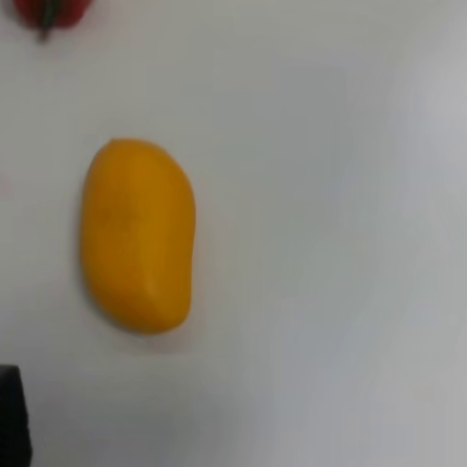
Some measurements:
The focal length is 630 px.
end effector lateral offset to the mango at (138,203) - left 8.1 cm
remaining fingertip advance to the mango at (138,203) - 23.9 cm
